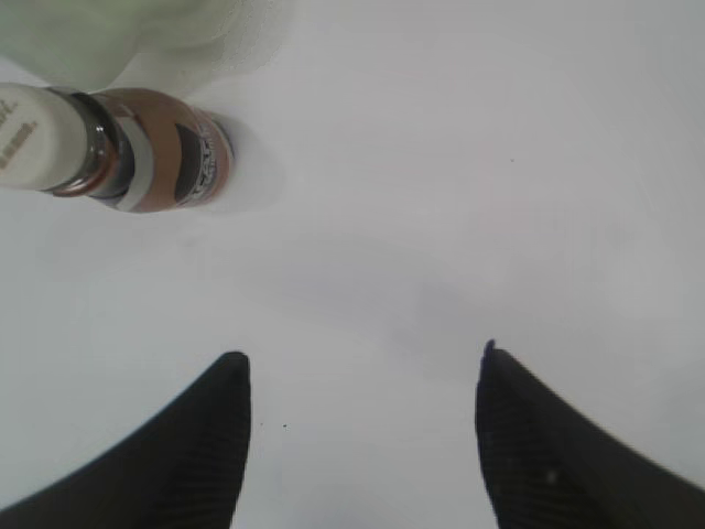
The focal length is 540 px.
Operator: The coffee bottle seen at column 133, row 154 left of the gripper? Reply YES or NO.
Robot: YES.
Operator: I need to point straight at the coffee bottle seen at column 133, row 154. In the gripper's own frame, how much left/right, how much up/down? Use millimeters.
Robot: 88 mm left; 30 mm up.
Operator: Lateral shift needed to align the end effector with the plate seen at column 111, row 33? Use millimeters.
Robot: 141 mm left.
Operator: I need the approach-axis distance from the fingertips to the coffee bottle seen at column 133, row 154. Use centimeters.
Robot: 10.9 cm.
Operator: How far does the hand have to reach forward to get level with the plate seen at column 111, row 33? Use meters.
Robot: 0.234 m.
